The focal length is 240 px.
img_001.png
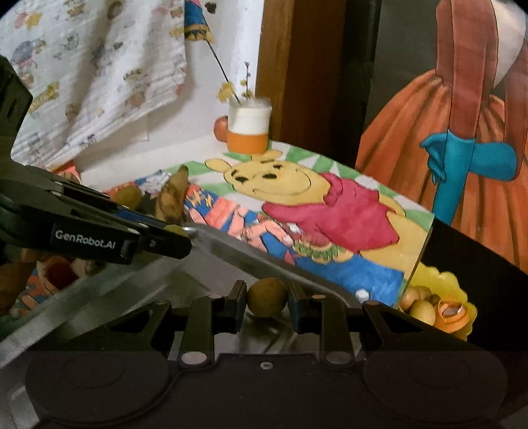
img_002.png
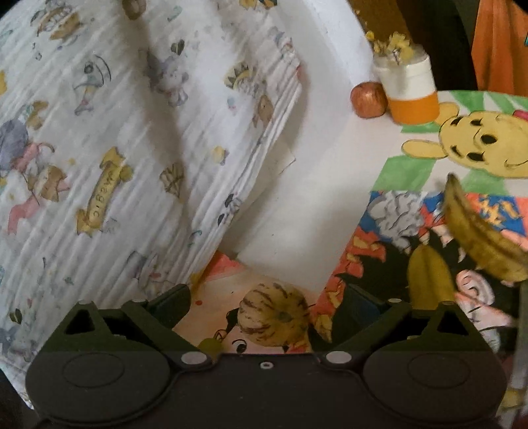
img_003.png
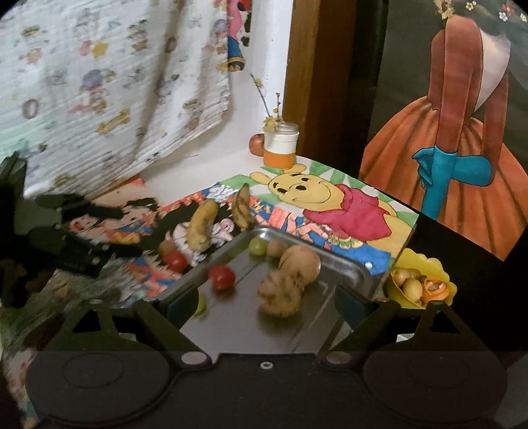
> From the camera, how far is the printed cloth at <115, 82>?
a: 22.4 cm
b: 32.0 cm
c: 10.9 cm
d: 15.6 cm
b
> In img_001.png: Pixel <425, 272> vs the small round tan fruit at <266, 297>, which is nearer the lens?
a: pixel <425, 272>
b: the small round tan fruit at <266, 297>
b
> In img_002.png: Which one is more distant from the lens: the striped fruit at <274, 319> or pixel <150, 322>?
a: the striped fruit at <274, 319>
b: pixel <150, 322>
a
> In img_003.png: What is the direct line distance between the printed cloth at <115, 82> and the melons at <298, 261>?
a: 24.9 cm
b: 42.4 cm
b
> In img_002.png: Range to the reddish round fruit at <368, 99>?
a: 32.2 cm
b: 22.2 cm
a
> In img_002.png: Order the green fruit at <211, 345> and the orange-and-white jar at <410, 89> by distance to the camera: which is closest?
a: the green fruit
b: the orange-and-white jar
a
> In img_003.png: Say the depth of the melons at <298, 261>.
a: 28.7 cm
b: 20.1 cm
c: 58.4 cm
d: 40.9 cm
a
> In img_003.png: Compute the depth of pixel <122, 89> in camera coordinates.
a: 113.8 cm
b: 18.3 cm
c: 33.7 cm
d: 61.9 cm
c
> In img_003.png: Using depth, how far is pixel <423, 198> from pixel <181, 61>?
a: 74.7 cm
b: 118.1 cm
a
